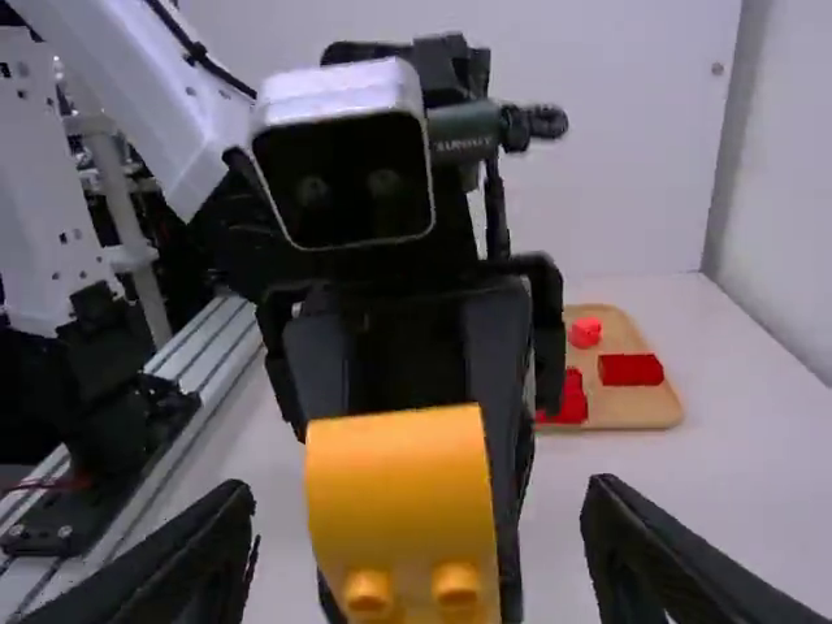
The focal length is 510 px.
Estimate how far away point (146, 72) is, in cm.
24.2
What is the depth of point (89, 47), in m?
0.25
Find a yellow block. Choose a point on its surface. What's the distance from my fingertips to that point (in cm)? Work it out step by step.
Where the fingertips would meet: at (421, 505), depth: about 9.5 cm
Yellow block: at (397, 481), depth: about 8.5 cm
Ahead = object depth - fingertip depth = 8.5 - 9.5 = -1.0 cm
Right of the fingertips: about -0.4 cm
Down from the fingertips: about -0.8 cm
Distance = sqrt(ahead^2 + right^2 + down^2) = sqrt((-1.0)^2 + (-0.4)^2 + (-0.8)^2) = 1.3 cm
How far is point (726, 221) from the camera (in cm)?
80.2
